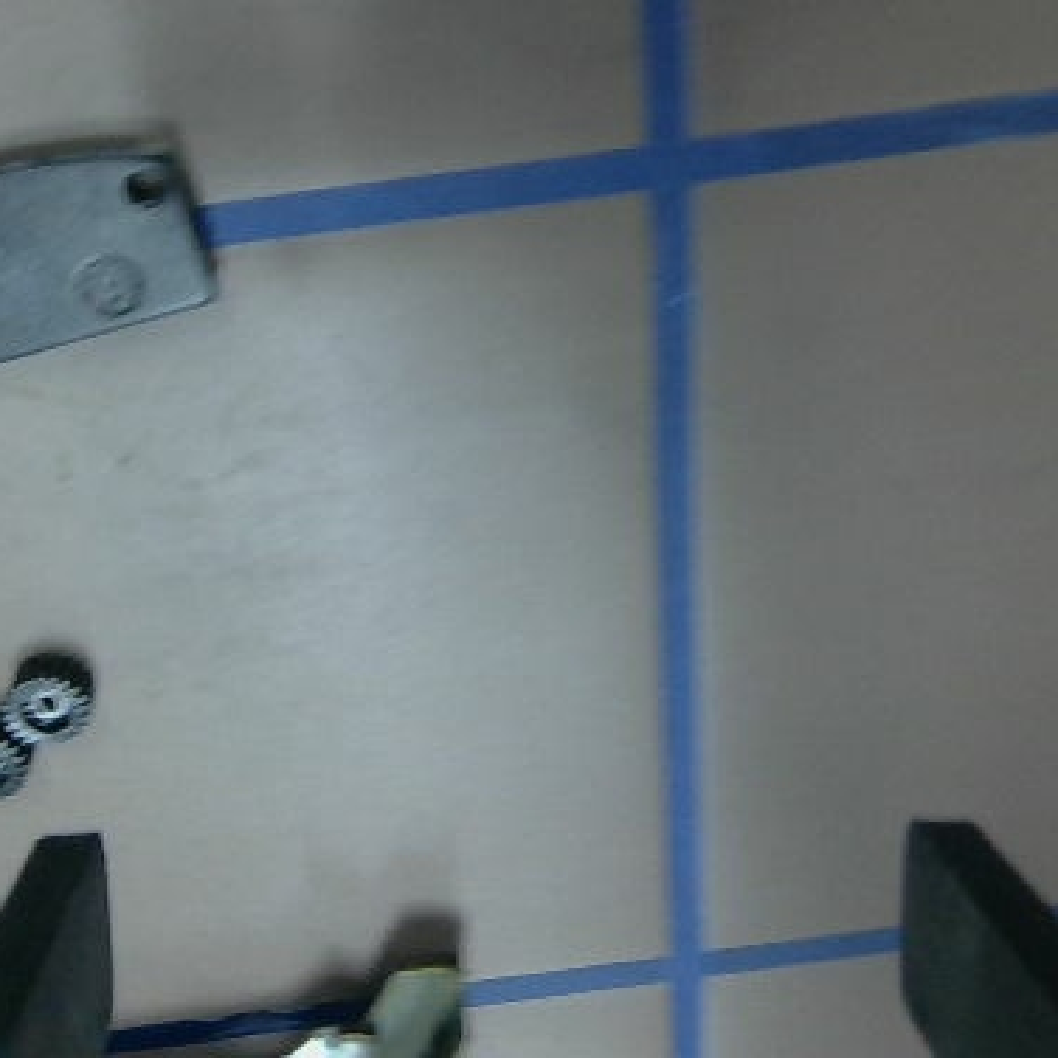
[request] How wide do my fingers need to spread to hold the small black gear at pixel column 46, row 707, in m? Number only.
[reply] 0.021
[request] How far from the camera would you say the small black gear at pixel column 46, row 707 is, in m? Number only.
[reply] 0.332
